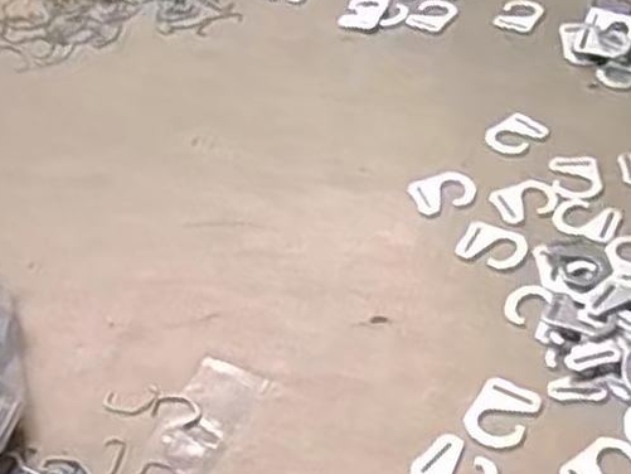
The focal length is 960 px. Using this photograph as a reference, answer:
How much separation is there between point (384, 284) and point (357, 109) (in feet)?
0.623

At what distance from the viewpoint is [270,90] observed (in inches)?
32.05

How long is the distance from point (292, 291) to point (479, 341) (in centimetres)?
13.0

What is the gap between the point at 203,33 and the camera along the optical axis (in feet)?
2.945

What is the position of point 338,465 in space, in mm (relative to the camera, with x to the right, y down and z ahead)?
(13, 129, 539)

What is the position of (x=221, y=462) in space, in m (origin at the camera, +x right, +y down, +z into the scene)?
(-0.053, 0.128, 0.551)

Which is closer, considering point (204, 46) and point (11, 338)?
point (11, 338)

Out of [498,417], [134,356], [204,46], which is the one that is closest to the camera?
[498,417]

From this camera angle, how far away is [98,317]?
0.648 meters

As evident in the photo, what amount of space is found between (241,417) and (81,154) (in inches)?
12.30

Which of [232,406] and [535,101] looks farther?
[535,101]

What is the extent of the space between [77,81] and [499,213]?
40.7 centimetres

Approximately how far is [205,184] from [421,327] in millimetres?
218

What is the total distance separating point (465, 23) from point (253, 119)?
216 mm

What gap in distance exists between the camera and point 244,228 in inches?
27.22

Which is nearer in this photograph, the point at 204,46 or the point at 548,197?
the point at 548,197

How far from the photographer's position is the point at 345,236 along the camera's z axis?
0.670 meters

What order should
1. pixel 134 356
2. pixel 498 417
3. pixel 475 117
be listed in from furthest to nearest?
pixel 475 117 > pixel 134 356 > pixel 498 417

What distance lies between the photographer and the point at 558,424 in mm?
539

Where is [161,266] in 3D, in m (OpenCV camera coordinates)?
(-0.104, 0.021, 0.676)

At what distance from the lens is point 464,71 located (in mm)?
797

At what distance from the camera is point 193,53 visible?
87.8 centimetres

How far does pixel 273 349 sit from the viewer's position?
60.8 centimetres
